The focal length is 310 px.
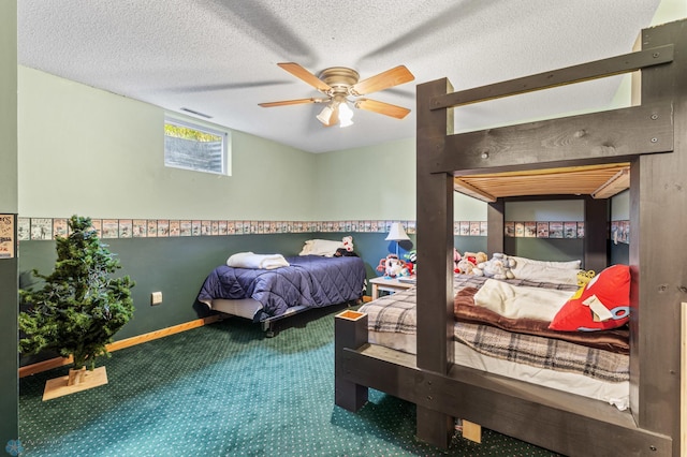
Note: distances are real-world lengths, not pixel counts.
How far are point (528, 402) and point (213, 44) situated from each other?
8.53 feet

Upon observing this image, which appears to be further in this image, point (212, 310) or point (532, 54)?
point (212, 310)

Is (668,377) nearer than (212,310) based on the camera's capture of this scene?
Yes

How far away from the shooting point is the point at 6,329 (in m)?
1.16

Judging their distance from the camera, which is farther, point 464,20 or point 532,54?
point 532,54

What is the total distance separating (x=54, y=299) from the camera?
7.02 feet

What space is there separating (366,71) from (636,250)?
197 centimetres

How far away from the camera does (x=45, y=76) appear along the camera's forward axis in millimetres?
2449

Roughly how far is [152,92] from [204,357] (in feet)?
7.91

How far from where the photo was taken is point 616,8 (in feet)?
5.46

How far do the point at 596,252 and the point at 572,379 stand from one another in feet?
7.80

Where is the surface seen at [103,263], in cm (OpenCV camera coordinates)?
(-178, 26, 231)

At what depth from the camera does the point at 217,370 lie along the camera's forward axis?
8.04 ft

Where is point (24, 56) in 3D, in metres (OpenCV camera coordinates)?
(-2.25, -1.22, 2.19)

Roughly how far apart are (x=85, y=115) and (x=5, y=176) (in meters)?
1.97

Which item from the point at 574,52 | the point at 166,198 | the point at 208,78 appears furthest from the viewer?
the point at 166,198

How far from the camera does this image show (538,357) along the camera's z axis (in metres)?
1.41

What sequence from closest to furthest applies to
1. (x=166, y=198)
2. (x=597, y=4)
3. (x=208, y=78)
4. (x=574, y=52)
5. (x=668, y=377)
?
(x=668, y=377) → (x=597, y=4) → (x=574, y=52) → (x=208, y=78) → (x=166, y=198)

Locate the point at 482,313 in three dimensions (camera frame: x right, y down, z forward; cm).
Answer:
(72, 44, 160)

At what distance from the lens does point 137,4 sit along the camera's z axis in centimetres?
168

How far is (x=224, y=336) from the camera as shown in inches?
127

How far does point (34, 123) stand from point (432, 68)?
121 inches

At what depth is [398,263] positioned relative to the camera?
13.0ft
